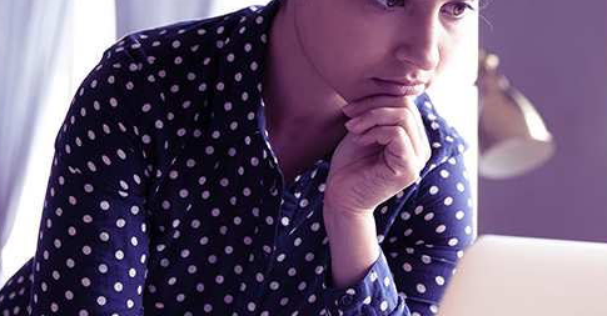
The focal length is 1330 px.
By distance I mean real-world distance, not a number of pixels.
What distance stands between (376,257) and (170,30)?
34 cm

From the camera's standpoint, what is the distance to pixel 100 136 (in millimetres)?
1232

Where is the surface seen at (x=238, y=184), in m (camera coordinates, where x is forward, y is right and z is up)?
(1.33, -0.06, -0.03)

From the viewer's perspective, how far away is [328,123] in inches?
55.4

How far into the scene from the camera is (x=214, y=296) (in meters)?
1.33

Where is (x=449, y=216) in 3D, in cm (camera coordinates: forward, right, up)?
(136, 15, -6)

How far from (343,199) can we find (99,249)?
0.76 ft

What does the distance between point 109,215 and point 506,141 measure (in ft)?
4.12

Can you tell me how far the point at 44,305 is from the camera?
3.78 ft

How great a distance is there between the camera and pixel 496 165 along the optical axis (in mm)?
2401

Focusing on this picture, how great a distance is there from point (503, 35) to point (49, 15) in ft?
7.47

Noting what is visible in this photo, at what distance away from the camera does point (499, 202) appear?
2.57 metres

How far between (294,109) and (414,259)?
0.20 m

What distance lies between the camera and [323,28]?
49.1 inches

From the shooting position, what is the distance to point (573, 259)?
2.48 ft

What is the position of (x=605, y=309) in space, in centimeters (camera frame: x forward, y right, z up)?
(78, 18, -9)

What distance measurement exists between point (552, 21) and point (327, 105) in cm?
120

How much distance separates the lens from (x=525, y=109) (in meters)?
2.33
